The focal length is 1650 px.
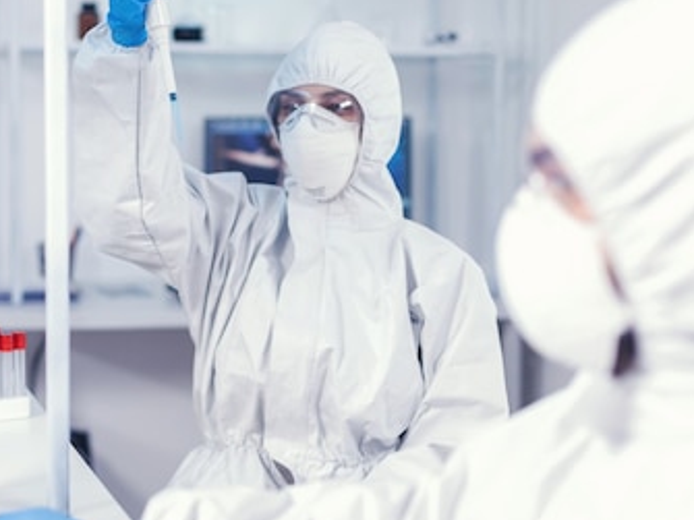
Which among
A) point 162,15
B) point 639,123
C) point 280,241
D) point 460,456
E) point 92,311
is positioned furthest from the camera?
point 92,311

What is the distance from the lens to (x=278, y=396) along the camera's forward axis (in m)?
2.42

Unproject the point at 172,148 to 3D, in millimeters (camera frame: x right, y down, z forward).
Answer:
(-245, -157, 2312)

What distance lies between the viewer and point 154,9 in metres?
2.11

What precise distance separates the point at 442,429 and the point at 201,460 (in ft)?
1.20

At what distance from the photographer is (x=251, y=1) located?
4.52 metres

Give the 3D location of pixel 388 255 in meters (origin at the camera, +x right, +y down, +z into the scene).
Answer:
(0.06, -0.01, 2.53)

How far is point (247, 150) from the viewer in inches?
174

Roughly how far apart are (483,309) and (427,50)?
77.5 inches

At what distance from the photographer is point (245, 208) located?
2.54 m

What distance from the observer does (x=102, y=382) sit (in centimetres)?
445

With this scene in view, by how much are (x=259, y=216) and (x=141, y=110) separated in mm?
346

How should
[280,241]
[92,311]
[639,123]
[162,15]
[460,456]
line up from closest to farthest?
[639,123] → [460,456] → [162,15] → [280,241] → [92,311]

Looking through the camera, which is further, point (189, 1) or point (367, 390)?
point (189, 1)

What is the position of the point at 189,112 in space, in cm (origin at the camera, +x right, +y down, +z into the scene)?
(-43, -40, 449)

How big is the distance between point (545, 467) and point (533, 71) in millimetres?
3564

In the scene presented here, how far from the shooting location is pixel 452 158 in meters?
4.71

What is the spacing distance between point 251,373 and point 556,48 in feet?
8.47

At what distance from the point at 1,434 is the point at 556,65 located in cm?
121

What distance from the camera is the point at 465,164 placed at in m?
4.72

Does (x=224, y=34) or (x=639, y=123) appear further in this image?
(x=224, y=34)

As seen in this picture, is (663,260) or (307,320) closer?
(663,260)

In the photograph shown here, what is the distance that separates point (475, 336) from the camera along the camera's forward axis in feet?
8.05
